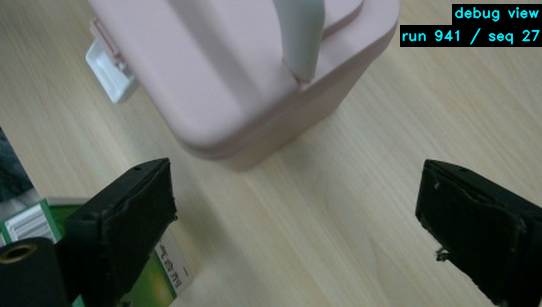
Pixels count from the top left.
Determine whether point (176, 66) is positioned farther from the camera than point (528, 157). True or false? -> false
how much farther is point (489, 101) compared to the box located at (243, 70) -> From the viewpoint, point (489, 101) is farther than the box located at (243, 70) by approximately 154 mm.
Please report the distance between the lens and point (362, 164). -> The photo places point (362, 164) at a depth of 291 mm.
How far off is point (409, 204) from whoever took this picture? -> Relative to the camera, point (409, 204) sits at a depth of 283 mm.
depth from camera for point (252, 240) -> The camera sees point (252, 240) at a depth of 280 mm.
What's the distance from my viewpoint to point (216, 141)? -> Point (216, 141) lies at roughly 147 mm from the camera.
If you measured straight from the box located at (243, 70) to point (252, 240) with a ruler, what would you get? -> The box located at (243, 70) and point (252, 240) sit about 188 mm from each other.
